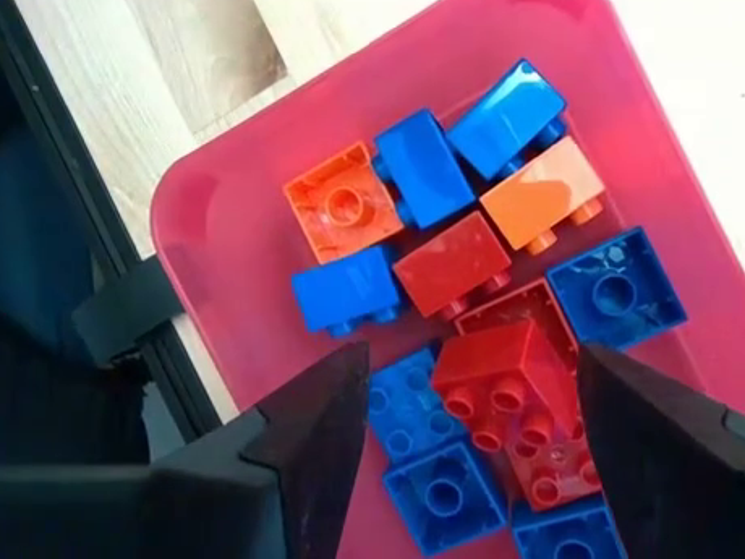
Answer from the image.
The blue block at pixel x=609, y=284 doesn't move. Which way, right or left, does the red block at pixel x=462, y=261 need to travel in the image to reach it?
right

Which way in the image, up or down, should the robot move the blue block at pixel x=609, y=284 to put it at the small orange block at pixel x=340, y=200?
up

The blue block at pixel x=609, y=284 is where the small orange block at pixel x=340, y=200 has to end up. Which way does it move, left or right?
right

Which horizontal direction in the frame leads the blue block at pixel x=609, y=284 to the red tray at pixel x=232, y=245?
left

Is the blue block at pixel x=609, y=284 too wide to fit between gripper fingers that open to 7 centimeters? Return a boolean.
False

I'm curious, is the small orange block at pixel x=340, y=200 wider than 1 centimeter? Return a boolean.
True

